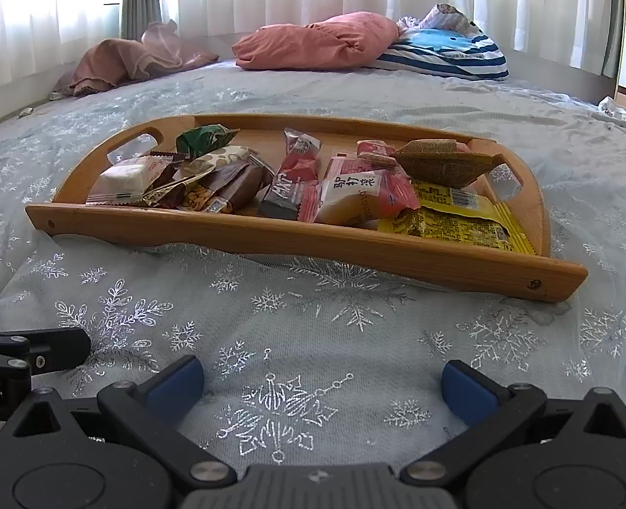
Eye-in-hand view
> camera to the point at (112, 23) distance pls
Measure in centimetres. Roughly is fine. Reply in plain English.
The range from the camera to the point at (112, 23) is 136 cm.
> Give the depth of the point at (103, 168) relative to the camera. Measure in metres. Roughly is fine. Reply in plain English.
The depth of the point at (103, 168) is 0.28 m.
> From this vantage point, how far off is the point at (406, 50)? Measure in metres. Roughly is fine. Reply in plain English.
The z-distance from the camera to the point at (406, 50) is 1.12 m.
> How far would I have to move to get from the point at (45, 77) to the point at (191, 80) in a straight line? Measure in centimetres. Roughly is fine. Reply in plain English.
A straight line from the point at (45, 77) to the point at (191, 80) would be 82 cm long.
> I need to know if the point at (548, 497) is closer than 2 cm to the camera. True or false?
false
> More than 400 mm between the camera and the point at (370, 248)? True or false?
false
